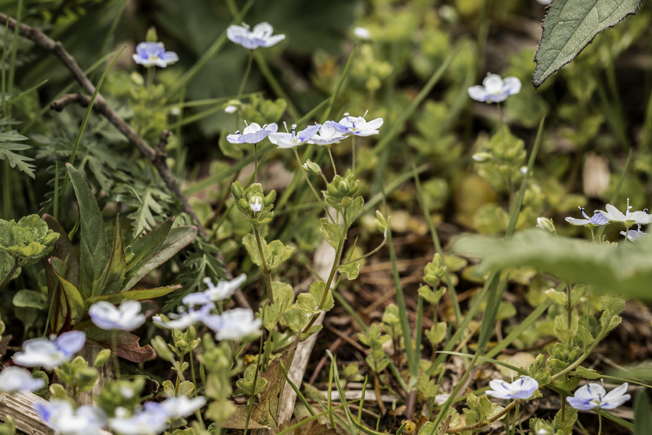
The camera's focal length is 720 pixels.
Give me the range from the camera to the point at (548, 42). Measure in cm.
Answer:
Looks like 15.4 centimetres.
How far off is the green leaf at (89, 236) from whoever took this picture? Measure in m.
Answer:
Looks like 0.143 metres.
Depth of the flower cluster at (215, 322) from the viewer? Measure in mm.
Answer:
It's 112 millimetres away.
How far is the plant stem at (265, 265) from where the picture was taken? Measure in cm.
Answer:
It's about 14.1 centimetres away.
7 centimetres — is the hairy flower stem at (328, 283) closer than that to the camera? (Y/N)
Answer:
N
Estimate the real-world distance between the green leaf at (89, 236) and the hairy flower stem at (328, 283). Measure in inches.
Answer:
Roughly 1.9 inches in a straight line.
